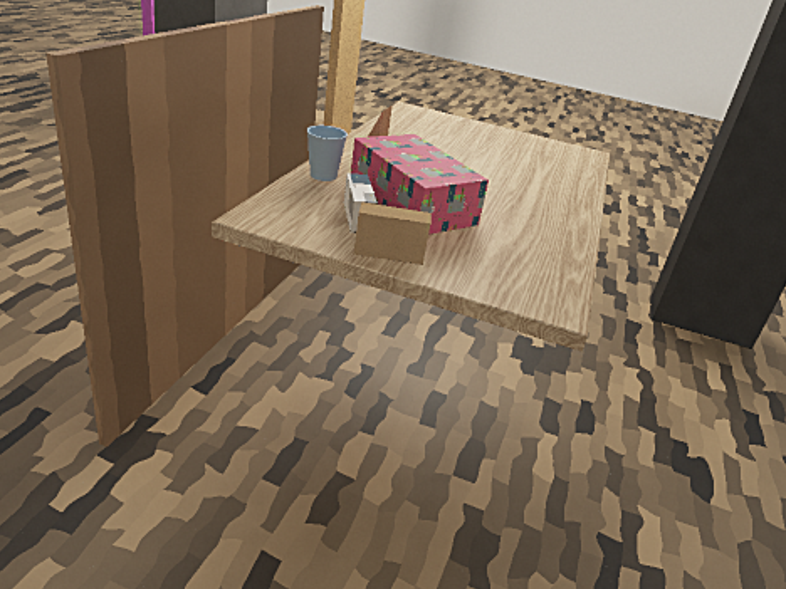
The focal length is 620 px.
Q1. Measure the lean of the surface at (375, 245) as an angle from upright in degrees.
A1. 0

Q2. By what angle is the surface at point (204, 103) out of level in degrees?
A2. 90

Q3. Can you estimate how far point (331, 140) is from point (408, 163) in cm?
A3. 16.2

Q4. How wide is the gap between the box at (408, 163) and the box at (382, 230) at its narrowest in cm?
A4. 5.4

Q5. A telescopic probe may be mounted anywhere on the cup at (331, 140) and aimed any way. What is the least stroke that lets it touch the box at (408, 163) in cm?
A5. 1.7

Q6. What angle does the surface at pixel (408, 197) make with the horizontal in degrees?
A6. 90

